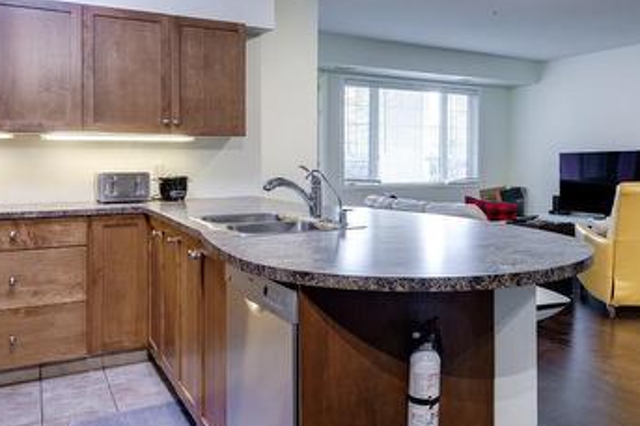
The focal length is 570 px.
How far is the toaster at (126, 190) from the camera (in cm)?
351.2
